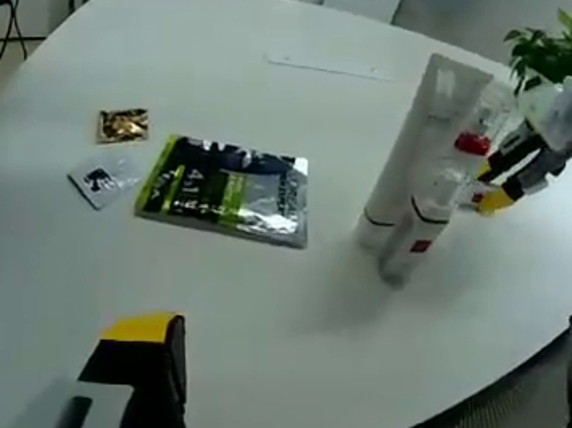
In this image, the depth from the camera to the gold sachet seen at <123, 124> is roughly 362 mm.
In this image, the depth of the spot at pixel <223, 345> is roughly 228 mm.
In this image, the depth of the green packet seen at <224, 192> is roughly 327 mm.
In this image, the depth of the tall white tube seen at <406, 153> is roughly 246 mm.
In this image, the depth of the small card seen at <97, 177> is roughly 302 mm.
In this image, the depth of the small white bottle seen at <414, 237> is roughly 251 mm.
